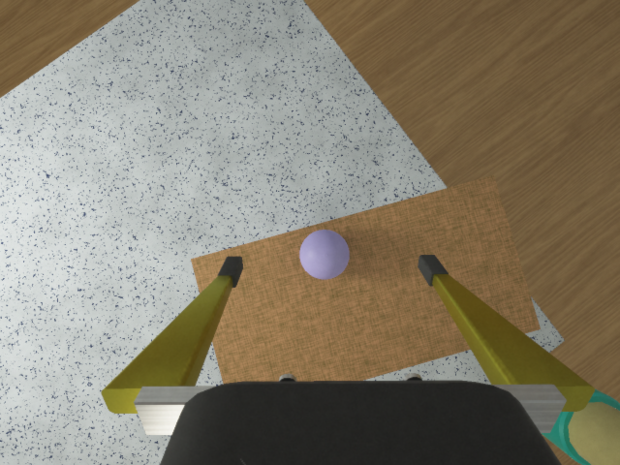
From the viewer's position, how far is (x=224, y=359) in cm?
39.2

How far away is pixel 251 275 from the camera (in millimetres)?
397

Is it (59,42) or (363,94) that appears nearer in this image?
(363,94)

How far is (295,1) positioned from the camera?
1.356ft

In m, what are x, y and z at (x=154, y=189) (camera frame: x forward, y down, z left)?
(0.401, -0.057, 0.204)

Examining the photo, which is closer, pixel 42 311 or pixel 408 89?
pixel 42 311

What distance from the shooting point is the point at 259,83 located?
0.408 metres

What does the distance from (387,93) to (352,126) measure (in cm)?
91.5

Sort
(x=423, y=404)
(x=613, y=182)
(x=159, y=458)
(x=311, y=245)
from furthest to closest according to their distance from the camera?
(x=613, y=182)
(x=159, y=458)
(x=311, y=245)
(x=423, y=404)

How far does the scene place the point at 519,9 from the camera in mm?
1210

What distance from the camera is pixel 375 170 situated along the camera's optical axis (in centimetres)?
40.4

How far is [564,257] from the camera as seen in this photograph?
116.9 cm

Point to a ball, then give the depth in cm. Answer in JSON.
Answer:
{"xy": [325, 254], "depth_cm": 33.9}

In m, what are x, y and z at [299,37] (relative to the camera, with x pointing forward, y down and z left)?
(0.411, -0.263, 0.014)

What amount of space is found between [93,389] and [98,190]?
0.256m

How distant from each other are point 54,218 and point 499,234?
58.2cm

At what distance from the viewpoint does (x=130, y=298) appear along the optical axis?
39.5 centimetres

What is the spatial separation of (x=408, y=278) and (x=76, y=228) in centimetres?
43.8
